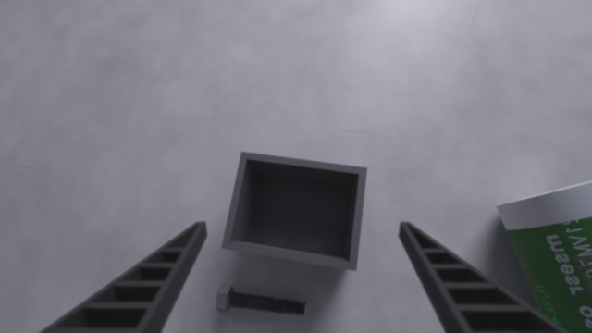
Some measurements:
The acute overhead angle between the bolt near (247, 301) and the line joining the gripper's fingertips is 6°.
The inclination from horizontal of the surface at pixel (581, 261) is 48°.
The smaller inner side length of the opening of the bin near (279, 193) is 4.9 cm.
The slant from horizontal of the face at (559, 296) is 75°.
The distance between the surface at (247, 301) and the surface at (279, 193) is 7.4 cm.
